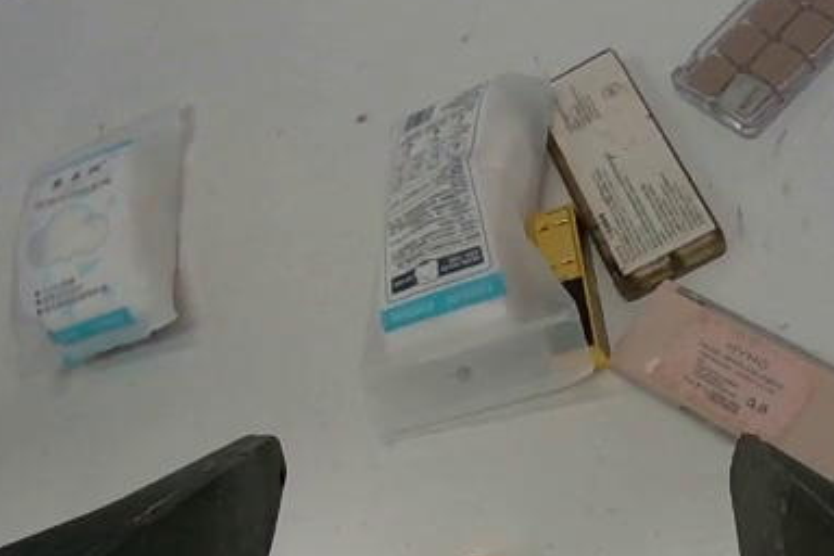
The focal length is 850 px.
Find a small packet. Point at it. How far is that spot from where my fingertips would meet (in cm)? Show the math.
Where the fingertips would meet: at (505, 459), depth ≈ 14.9 cm
Small packet: at (103, 231), depth ≈ 46.0 cm
Ahead = object depth - fingertip depth = 46.0 - 14.9 = 31.1 cm
Right of the fingertips ≈ -23.3 cm
Down from the fingertips ≈ -8.9 cm
Straight-line distance = sqrt(ahead^2 + right^2 + down^2) = sqrt(31.1^2 + (-23.3)^2 + (-8.9)^2) = 39.9 cm
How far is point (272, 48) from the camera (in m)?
0.531
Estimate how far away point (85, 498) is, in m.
0.448
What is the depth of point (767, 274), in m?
0.362
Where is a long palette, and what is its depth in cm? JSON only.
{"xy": [806, 14], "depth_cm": 39.4}
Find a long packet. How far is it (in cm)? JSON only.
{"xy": [457, 246], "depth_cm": 36.5}
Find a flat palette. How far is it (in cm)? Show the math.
Position in the image: (748, 381)
Edge pixels: (721, 431), (772, 333)
Span in the image = sqrt((772 - 721)^2 + (431 - 333)^2) = 110 px
Real span ≈ 4.5 cm
Distance from the camera = focal length * real span / span in the image = 850 * 4.5 / 110 = 34.8 cm
